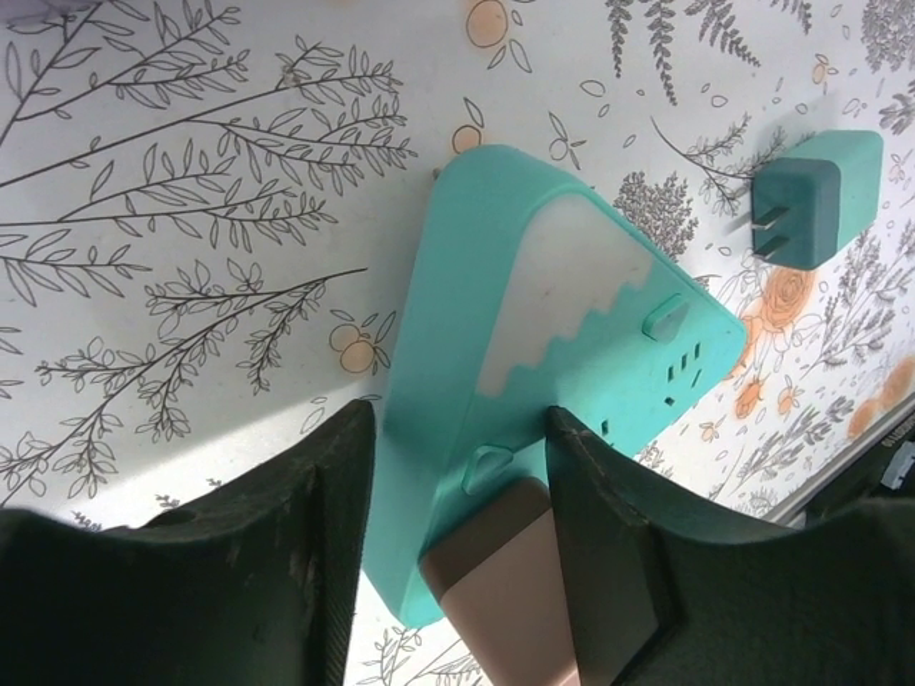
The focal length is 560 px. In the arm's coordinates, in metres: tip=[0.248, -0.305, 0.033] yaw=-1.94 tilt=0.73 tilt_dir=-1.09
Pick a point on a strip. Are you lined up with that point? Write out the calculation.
Strip: at (572, 286)
Where the gripper would land if lowered vertically: (456, 414)
Gap right in the picture ≈ 0.017 m
Gap up in the picture ≈ 0.038 m
Picture right, in the arm's axes = (cos(yaw), sin(yaw)) = (cos(-1.94), sin(-1.94)) = (-0.361, -0.933)
Picture up, in the arm's axes = (-sin(yaw), cos(yaw)) = (0.933, -0.361)
Move = gap right × picture right + gap up × picture up = 0.017 × (-0.361, -0.933) + 0.038 × (0.933, -0.361) = (0.029, -0.030) m
Goal = tip + move = (0.248, -0.305) + (0.029, -0.030) = (0.277, -0.335) m
Distance to move = √(0.029² + (-0.030)²) = 0.042 m
Lined up (within 0.02 m)? 0.042 ≥ 0.02, so no
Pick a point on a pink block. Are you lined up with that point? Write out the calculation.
Pink block: at (501, 608)
Where the gripper would land if lowered vertically: (456, 414)
Gap right in the picture ≈ -0.008 m (measured in the arm's xy plane; from this camera angle, the point appears right of the landing spot)
Gap up in the picture ≈ -0.031 m
Picture right, in the arm's axes = (cos(yaw), sin(yaw)) = (cos(-1.94), sin(-1.94)) = (-0.361, -0.933)
Picture up, in the arm's axes = (-sin(yaw), cos(yaw)) = (0.933, -0.361)
Move = gap right × picture right + gap up × picture up = -0.008 × (-0.361, -0.933) + (-0.031) × (0.933, -0.361) = (-0.026, 0.019) m
Goal = tip + move = (0.248, -0.305) + (-0.026, 0.019) = (0.222, -0.286) m
Distance to move = √((-0.026)² + 0.019²) = 0.032 m
Lined up (within 0.02 m)? 0.032 ≥ 0.02, so no
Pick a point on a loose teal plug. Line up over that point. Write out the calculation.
Loose teal plug: at (808, 200)
Where the gripper would land if lowered vertically: (456, 414)
Gap right in the picture ≈ 0.154 m
Gap up in the picture ≈ 0.049 m
Picture right, in the arm's axes = (cos(yaw), sin(yaw)) = (cos(-1.94), sin(-1.94)) = (-0.361, -0.933)
Picture up, in the arm's axes = (-sin(yaw), cos(yaw)) = (0.933, -0.361)
Move = gap right × picture right + gap up × picture up = 0.154 × (-0.361, -0.933) + 0.049 × (0.933, -0.361) = (-0.010, -0.161) m
Goal = tip + move = (0.248, -0.305) + (-0.010, -0.161) = (0.238, -0.466) m
Distance to move = √((-0.010)² + (-0.161)²) = 0.161 m
Lined up to begin with (within 0.02 m)? 0.161 ≥ 0.02, so no
